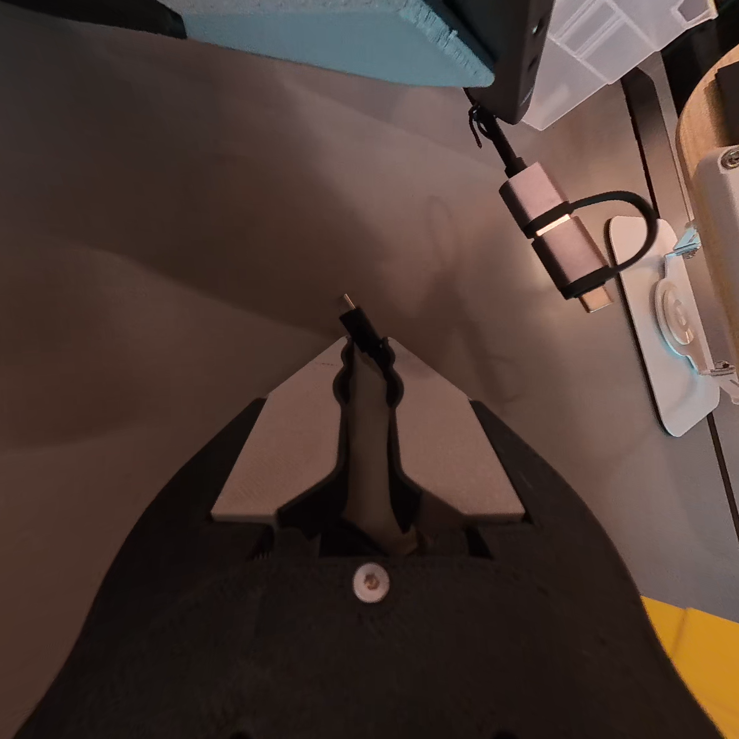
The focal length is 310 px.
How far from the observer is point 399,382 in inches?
4.07

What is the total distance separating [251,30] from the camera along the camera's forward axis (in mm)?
61

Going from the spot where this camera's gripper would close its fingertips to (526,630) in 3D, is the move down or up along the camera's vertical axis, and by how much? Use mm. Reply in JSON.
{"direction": "down", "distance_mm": 52}

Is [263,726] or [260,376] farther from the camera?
[260,376]

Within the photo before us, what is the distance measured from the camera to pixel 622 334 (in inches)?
11.37

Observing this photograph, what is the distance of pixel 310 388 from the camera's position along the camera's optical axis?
10.0cm

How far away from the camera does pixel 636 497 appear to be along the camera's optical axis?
25.9 centimetres

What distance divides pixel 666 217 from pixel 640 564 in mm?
403

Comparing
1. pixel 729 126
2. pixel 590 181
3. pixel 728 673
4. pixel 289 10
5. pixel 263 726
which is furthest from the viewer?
pixel 590 181

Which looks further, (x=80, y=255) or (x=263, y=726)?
(x=80, y=255)

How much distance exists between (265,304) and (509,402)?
0.162 meters

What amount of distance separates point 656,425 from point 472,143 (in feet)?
0.989

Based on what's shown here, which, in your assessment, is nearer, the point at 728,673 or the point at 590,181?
the point at 728,673

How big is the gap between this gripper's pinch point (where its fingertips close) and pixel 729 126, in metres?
0.288

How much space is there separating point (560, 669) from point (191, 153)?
19.2 cm

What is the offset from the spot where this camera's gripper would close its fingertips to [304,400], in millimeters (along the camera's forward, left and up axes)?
(-58, 19, -24)

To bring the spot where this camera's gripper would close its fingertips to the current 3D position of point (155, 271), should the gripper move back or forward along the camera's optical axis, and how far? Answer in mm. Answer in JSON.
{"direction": "back", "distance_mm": 32}

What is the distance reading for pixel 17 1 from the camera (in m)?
0.059

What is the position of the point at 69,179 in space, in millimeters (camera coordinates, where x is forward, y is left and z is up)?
(113, 109, 69)

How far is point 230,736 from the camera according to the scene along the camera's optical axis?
3.6 cm

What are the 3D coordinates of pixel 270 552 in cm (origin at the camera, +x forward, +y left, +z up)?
(6.2, 2.0, -3.7)

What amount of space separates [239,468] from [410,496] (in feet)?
0.132

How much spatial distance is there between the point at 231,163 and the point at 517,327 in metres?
0.196

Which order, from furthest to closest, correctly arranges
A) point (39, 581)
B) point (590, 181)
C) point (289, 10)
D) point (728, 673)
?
1. point (590, 181)
2. point (728, 673)
3. point (39, 581)
4. point (289, 10)

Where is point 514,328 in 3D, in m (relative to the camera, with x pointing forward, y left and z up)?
(0.218, -0.102, 0.029)

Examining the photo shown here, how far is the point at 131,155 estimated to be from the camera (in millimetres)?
123

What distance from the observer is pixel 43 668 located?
0.092 metres
